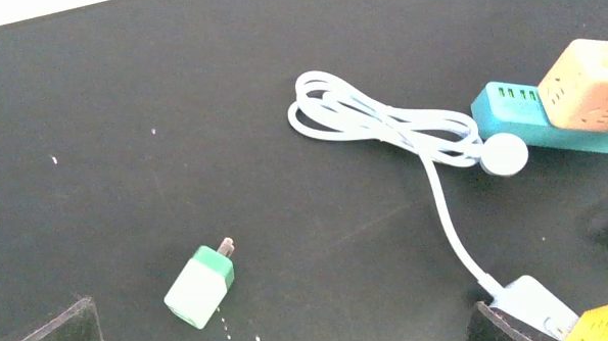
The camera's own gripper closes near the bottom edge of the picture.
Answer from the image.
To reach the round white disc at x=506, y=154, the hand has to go right.
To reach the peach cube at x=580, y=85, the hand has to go right.
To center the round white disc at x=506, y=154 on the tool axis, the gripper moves 19.1 cm right and 5.1 cm down.
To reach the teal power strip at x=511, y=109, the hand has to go right.
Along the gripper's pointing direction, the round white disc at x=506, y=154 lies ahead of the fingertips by 25.7 cm.
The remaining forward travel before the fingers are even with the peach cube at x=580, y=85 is 26.6 cm.
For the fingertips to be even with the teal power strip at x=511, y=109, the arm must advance 29.9 cm.
